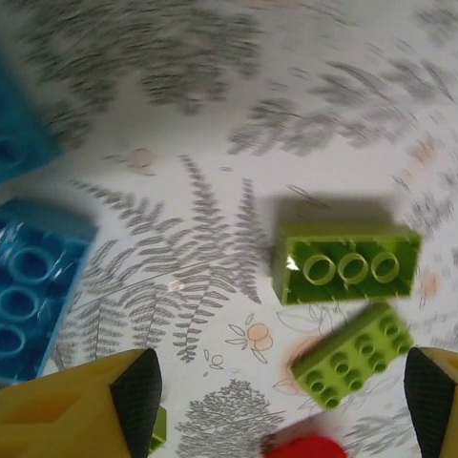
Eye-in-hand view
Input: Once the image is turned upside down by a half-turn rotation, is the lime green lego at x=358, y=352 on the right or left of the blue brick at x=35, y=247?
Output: left
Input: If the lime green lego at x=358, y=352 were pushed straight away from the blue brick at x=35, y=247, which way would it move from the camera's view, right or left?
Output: right
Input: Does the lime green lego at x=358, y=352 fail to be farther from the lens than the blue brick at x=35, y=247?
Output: no
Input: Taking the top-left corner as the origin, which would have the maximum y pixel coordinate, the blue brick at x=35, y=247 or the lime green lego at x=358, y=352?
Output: the lime green lego
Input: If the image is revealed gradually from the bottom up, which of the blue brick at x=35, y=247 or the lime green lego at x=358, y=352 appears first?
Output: the lime green lego
